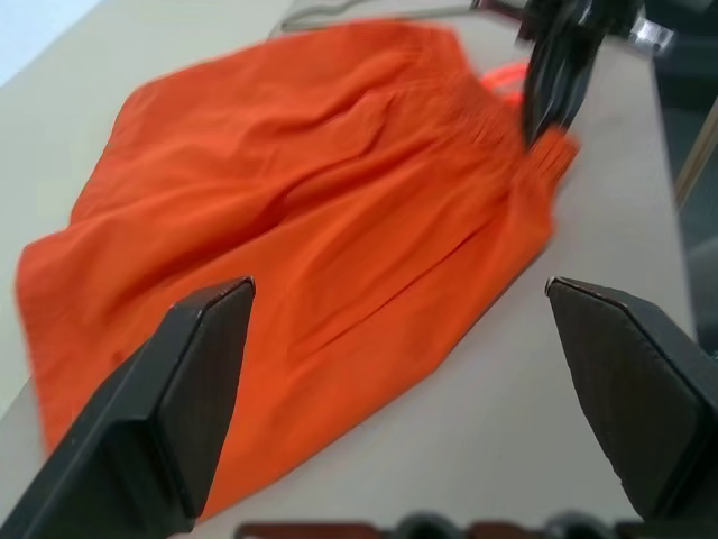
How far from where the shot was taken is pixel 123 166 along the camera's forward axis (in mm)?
376

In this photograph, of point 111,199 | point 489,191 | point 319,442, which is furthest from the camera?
point 111,199

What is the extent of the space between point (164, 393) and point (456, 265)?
0.669ft

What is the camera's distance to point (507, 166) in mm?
278

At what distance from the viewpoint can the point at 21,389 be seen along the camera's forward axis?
0.290 meters

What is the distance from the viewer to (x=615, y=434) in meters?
0.079

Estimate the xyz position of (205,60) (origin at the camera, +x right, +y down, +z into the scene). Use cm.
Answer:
(-17.6, -24.0, 50.2)

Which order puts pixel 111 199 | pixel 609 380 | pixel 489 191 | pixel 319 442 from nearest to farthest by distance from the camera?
1. pixel 609 380
2. pixel 319 442
3. pixel 489 191
4. pixel 111 199

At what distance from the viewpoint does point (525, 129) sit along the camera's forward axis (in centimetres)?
29.6

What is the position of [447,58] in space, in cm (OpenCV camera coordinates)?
(7.7, -18.6, 38.7)

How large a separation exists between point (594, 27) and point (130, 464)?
0.310 m

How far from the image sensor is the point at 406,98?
351 mm

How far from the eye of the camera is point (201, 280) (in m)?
0.280

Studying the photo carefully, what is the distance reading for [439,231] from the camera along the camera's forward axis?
0.263 m

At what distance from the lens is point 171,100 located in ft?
1.394

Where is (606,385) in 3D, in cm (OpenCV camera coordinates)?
(4.6, 2.2, 8.2)

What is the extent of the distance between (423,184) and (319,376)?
14.1cm

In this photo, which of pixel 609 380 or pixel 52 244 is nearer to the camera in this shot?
pixel 609 380

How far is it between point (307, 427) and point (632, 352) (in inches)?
6.65

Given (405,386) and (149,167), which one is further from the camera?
(149,167)

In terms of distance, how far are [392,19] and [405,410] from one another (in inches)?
15.92
